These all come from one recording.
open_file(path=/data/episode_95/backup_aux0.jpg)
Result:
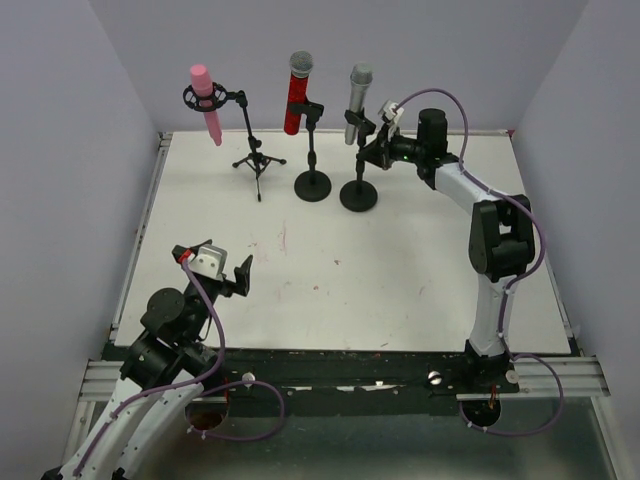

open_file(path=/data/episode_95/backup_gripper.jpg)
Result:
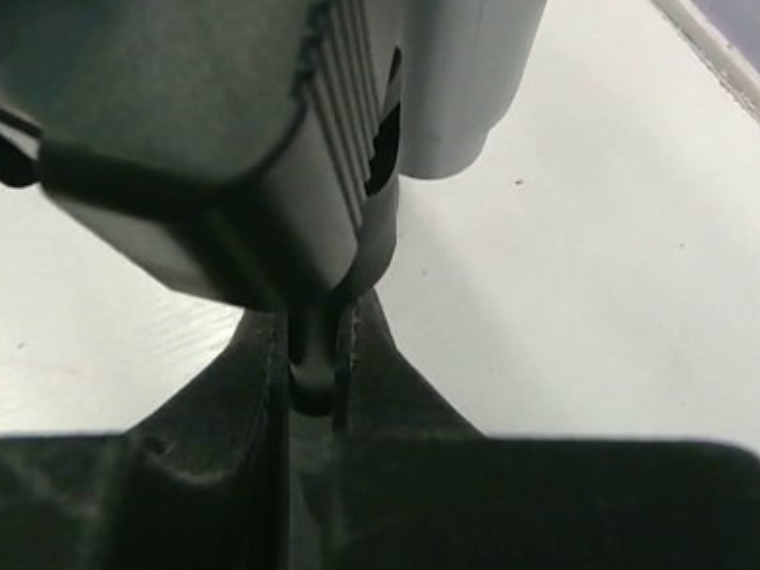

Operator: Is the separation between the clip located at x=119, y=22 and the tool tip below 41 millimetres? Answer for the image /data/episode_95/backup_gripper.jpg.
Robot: No
